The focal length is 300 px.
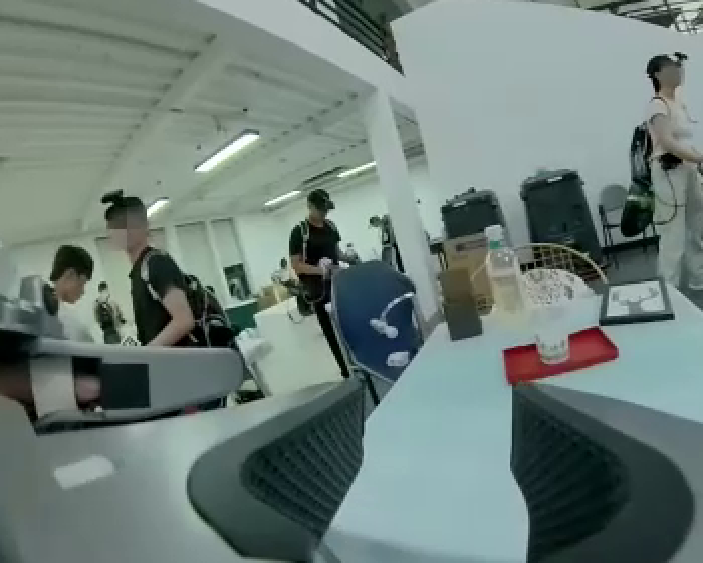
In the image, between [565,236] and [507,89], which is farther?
[507,89]

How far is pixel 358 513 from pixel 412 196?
2.835 metres

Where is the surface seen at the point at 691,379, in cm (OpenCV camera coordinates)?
(43.6, 15.6, 24.2)

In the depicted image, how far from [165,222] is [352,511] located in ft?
22.641

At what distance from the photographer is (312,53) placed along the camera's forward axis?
1967 mm

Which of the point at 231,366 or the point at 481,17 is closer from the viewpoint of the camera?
the point at 231,366

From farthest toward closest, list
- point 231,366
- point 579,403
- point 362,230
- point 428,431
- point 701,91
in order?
point 362,230 > point 701,91 > point 428,431 > point 231,366 > point 579,403

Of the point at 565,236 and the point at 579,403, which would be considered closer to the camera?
the point at 579,403

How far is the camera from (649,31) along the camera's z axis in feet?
4.764

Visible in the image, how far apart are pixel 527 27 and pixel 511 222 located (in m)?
2.229

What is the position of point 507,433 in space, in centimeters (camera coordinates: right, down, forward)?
(19.9, 21.6, 36.3)

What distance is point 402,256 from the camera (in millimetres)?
2970

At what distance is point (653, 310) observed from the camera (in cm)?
40.1

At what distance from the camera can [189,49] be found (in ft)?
5.907

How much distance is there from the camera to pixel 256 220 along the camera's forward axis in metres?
6.270

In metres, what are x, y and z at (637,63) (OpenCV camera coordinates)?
(2.715, -2.156, 1.652)

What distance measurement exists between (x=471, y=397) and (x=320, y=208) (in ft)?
7.833

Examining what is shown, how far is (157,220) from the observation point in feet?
19.232

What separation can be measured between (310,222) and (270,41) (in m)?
1.468

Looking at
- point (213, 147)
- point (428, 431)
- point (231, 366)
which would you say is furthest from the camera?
point (213, 147)

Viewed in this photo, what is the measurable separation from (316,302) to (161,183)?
3.738m

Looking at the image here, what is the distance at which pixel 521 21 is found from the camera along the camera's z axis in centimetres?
221.5

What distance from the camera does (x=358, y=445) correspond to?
10.0cm
